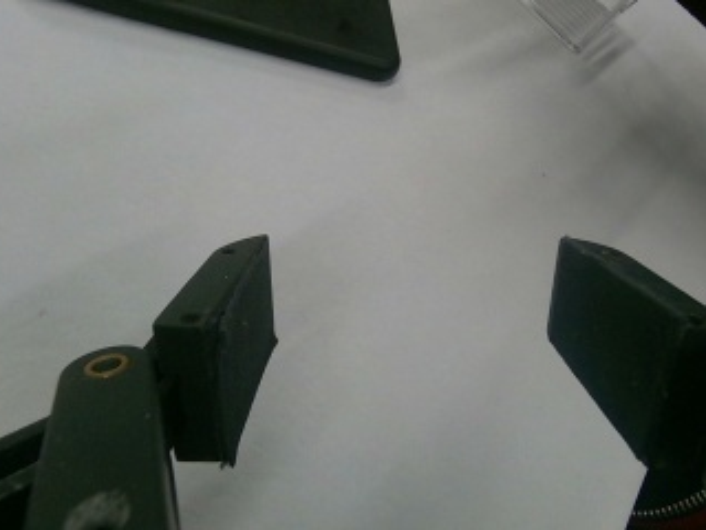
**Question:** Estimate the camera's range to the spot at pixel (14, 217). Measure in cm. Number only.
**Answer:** 14

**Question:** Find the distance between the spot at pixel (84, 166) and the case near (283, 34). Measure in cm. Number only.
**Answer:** 10

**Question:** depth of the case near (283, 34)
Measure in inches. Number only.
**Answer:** 8

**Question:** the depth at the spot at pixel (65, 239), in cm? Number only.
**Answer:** 15

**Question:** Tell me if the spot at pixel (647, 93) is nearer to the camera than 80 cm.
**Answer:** Yes.

